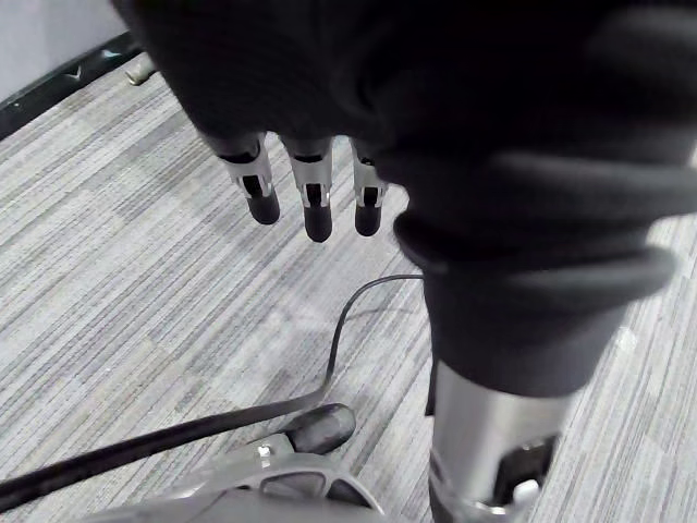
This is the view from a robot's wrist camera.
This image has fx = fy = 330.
<question>If you stretched a string from pixel 225,367 straight to pixel 624,356, how long would it be?</question>
<answer>about 31.8 inches</answer>
<question>the depth at pixel 230,371?</question>
<answer>about 21.9 inches</answer>
<question>Tell me the distance between pixel 230,371 and pixel 420,399.</question>
<answer>about 13.5 inches</answer>
<question>Work out how far pixel 413,445 is from the camera's viewpoint.</question>
<answer>about 23.0 inches</answer>
